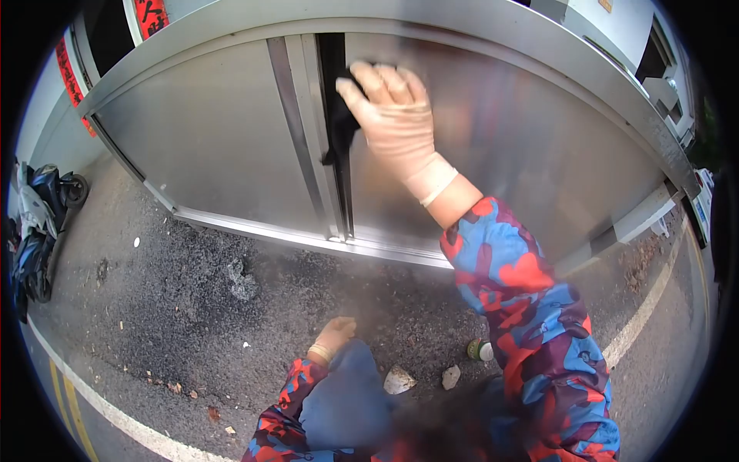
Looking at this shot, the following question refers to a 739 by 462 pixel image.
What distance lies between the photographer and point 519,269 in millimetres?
217

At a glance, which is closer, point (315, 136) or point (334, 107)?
point (334, 107)

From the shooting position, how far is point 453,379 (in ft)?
1.996

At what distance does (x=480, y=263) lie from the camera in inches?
9.48

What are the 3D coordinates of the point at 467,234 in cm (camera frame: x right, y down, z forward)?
(10.8, 0.6, 24.2)

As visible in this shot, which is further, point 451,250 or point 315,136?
point 315,136

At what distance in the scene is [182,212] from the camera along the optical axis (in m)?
0.674

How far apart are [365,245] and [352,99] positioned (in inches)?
18.29

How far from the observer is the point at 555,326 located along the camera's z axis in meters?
0.168

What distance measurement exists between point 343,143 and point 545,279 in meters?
0.316

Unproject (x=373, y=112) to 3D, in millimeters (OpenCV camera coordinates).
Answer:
(4, -118, 218)

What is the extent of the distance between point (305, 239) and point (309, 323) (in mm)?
293

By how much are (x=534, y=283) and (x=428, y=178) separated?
6.80 inches

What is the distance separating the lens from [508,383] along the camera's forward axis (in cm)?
18.8

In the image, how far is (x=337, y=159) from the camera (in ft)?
1.152

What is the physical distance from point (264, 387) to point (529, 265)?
0.839 meters

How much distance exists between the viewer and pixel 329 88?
0.806 ft

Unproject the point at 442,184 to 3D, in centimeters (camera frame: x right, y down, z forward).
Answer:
(8.5, -5.2, 25.9)

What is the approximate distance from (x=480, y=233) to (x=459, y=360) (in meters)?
0.645

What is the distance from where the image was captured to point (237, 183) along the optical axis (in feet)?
2.969
